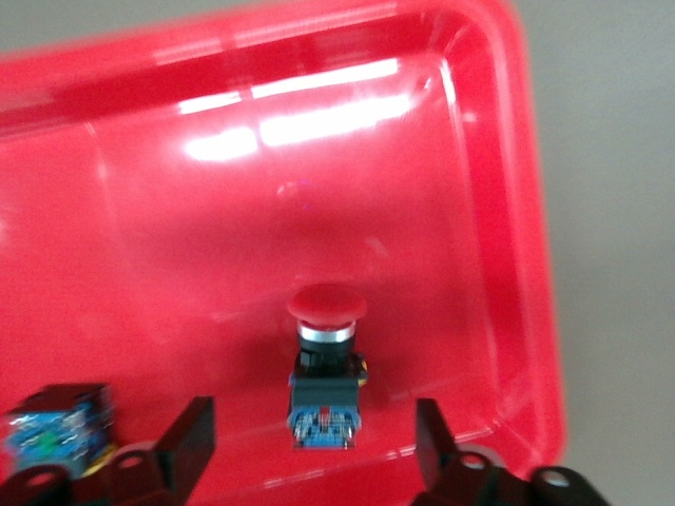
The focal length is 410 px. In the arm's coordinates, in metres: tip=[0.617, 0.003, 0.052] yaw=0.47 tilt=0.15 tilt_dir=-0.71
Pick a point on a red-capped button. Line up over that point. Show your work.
Red-capped button: at (329, 306)
Spot straight below the gripper: (315, 373)
Error right in the picture ~ 0.008 m
Error up in the picture ~ 0.027 m
Picture right, in the arm's axes = (cos(yaw), sin(yaw)) = (cos(0.47), sin(0.47)) = (0.892, 0.453)
Picture up, in the arm's axes = (-sin(yaw), cos(yaw)) = (-0.453, 0.892)
Move = error right * picture right + error up * picture up = 0.008 * (0.892, 0.453) + 0.027 * (-0.453, 0.892) = (-0.005, 0.028) m
Target = tip + move = (0.617, 0.003) + (-0.005, 0.028) = (0.612, 0.031) m
Distance to move = sqrt((-0.005)**2 + 0.028**2) = 0.028 m
Lined up already (within 0.02 m)? 0.028 >= 0.02, so no
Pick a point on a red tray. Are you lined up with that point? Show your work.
Red tray: at (203, 168)
Spot straight below the gripper: (315, 373)
Error right in the picture ~ -0.052 m
Error up in the picture ~ 0.097 m
Picture right, in the arm's axes = (cos(yaw), sin(yaw)) = (cos(0.47), sin(0.47)) = (0.892, 0.453)
Picture up, in the arm's axes = (-sin(yaw), cos(yaw)) = (-0.453, 0.892)
Move = error right * picture right + error up * picture up = -0.052 * (0.892, 0.453) + 0.097 * (-0.453, 0.892) = (-0.090, 0.063) m
Target = tip + move = (0.617, 0.003) + (-0.090, 0.063) = (0.527, 0.066) m
Distance to move = sqrt((-0.090)**2 + 0.063**2) = 0.110 m
Lined up (within 0.02 m)? 0.110 >= 0.02, so no
